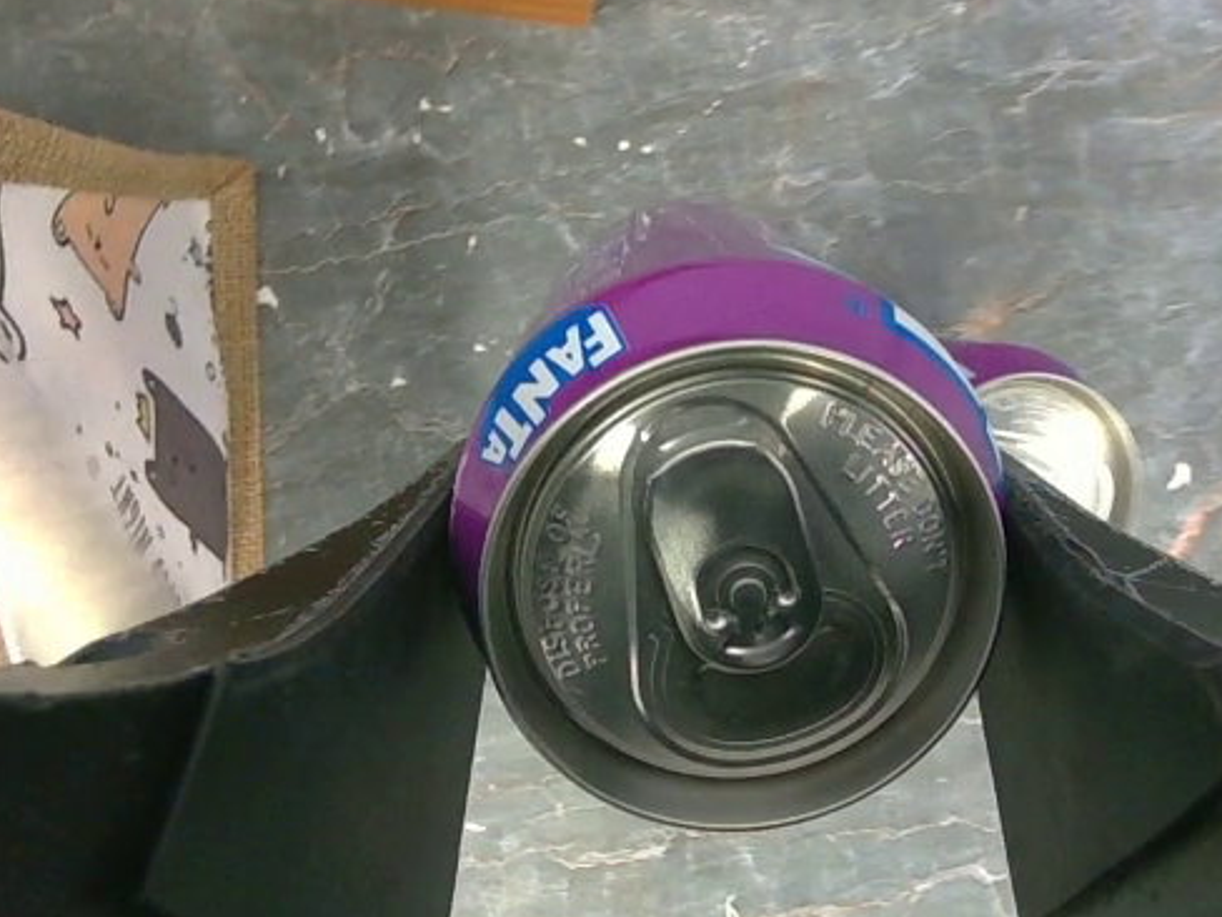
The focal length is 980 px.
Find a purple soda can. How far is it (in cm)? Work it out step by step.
Location: (727, 522)
Opposite edges: (581, 782), (884, 298)
Apparent span = sqrt((884 - 581)**2 + (782 - 298)**2) = 571 px
True span ~ 6.1 cm
Depth = focal length * true span / apparent span = 980 * 6.1 / 571 = 10.5 cm
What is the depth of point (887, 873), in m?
0.339
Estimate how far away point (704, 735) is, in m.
0.103
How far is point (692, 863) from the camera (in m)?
0.325
